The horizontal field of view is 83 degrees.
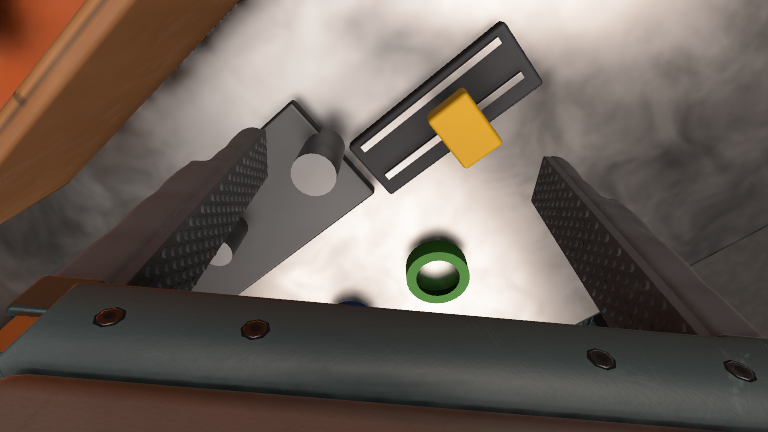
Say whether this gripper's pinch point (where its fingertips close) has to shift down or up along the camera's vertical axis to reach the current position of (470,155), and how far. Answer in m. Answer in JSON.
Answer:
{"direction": "up", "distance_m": 0.022}

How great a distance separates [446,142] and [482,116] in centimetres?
3.2

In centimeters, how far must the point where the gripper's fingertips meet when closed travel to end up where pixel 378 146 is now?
17.4

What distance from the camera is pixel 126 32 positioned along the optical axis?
0.213m

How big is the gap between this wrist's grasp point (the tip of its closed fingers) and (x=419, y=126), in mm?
170

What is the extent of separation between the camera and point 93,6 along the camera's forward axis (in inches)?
7.48

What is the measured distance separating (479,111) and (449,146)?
33 millimetres

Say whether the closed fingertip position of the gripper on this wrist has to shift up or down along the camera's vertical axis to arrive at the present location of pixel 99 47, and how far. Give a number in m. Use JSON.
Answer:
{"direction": "up", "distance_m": 0.055}

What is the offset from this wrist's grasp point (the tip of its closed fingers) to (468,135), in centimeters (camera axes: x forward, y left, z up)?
(11.6, -5.4, 3.6)

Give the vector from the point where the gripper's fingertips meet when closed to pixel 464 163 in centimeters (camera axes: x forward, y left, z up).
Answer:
(12.7, -5.3, 1.7)

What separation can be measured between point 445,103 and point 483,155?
4.9cm

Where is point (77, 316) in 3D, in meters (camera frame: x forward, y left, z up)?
(0.071, 0.050, -0.017)

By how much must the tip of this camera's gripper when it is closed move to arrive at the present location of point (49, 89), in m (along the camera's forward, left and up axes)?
(0.001, 0.170, 0.037)

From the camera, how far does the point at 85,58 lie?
0.203 m

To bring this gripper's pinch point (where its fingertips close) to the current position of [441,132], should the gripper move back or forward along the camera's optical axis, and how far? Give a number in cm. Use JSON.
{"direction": "forward", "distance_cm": 11.5}

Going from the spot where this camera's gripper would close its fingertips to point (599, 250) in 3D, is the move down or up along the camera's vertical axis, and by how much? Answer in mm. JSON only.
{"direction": "down", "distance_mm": 35}

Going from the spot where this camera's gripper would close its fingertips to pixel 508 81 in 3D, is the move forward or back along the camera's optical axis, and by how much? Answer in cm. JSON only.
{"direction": "forward", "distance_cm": 13.7}

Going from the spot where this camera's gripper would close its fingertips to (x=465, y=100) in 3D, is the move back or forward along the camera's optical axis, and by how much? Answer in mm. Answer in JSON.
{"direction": "forward", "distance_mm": 104}

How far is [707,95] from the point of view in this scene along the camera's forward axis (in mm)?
367

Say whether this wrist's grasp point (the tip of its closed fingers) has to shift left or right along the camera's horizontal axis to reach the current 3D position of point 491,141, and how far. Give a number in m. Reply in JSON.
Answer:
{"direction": "right", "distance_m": 0.072}
